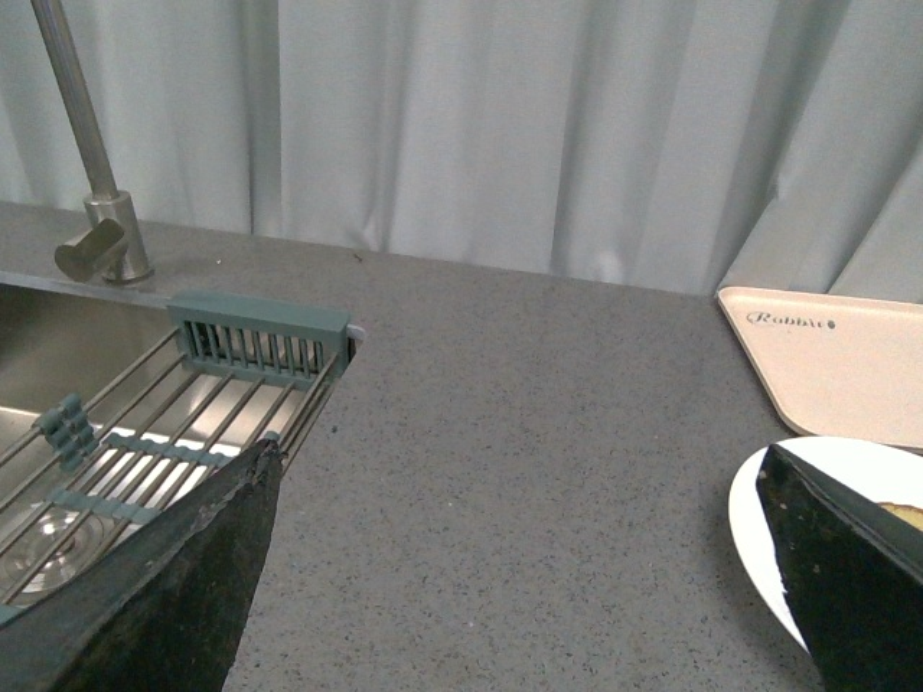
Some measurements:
Input: how should the end effector move to reach the plate at column 880, row 472, relative to itself
A rough figure will do.
Output: Right 30 cm, down 22 cm, forward 24 cm.
